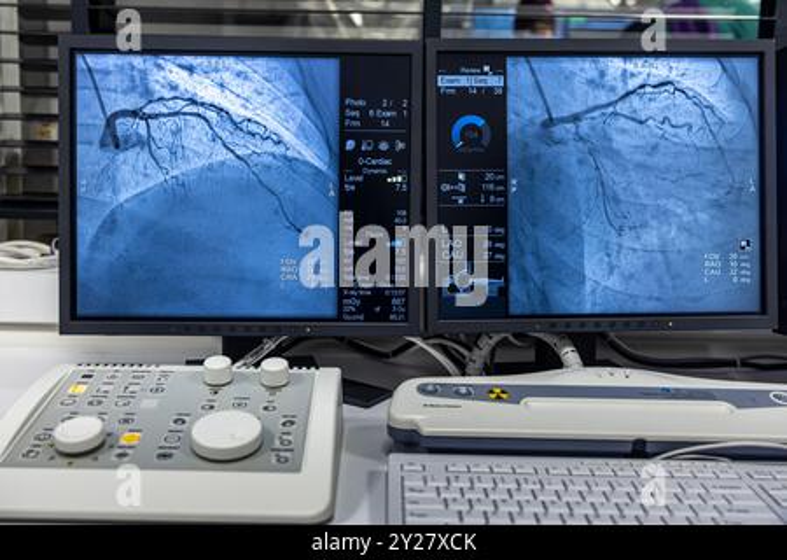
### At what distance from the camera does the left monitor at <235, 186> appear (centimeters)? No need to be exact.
Maybe 114 cm.

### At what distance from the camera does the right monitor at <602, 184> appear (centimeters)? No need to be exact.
Maybe 116 cm.

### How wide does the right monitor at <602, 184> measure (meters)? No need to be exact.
Roughly 0.41 m.

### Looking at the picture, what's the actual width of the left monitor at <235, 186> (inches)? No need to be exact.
I'd estimate 16 in.

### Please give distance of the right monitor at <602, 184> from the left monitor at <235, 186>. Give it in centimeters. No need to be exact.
43 cm or so.

